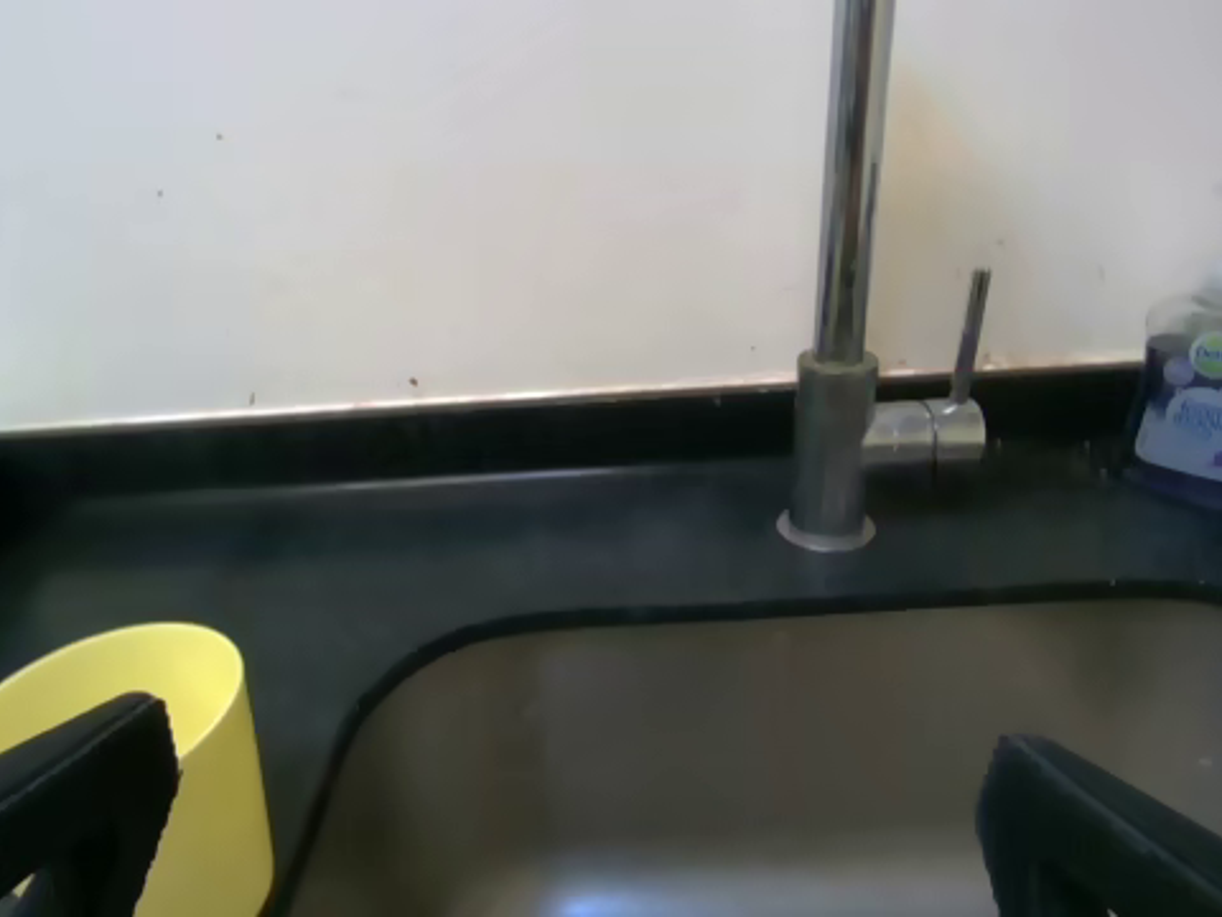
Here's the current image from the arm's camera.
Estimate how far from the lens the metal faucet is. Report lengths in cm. 39.1 cm
